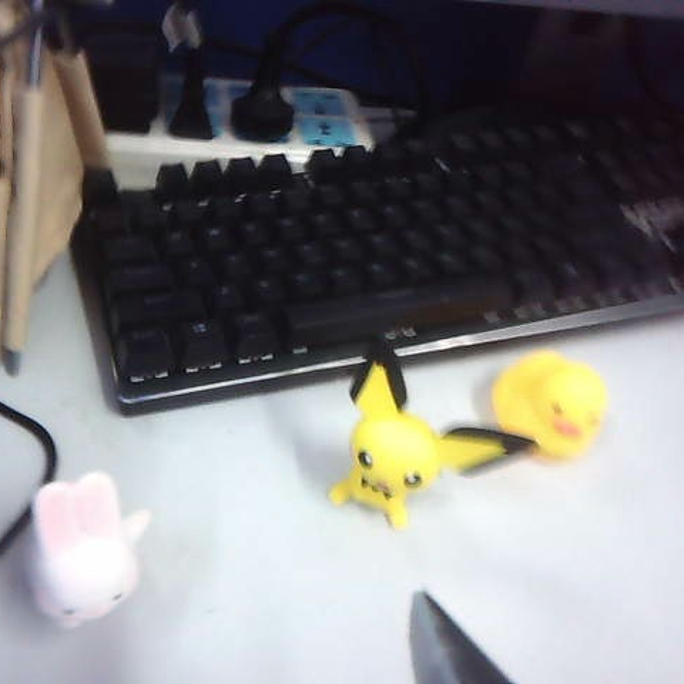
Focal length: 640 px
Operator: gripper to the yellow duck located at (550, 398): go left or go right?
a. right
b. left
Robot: a
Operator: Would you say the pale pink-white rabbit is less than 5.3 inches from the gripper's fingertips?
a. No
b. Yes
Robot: b
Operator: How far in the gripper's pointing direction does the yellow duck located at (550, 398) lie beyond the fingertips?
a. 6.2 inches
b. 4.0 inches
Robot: a
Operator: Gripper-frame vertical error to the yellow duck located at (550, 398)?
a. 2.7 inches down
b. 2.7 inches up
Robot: a
